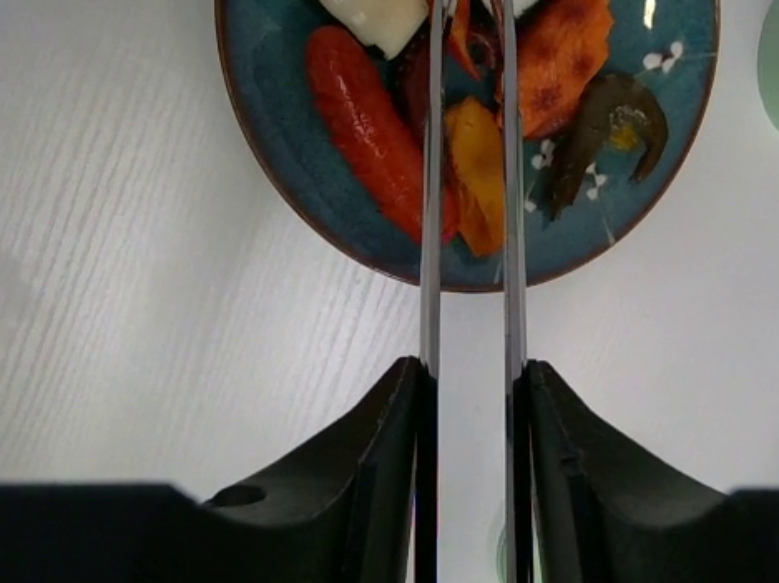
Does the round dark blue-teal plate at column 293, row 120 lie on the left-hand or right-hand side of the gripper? left
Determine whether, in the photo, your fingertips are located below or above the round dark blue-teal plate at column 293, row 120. below
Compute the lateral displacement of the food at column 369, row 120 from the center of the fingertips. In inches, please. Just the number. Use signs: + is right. -1.7
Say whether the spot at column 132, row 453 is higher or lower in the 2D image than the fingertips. lower
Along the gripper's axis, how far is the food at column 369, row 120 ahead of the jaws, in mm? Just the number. 129
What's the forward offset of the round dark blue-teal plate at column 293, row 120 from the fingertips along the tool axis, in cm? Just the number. 13.3
